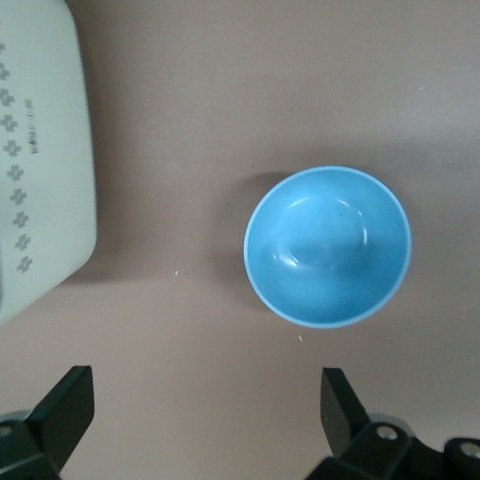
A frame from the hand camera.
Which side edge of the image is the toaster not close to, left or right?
right
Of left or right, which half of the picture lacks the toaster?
right
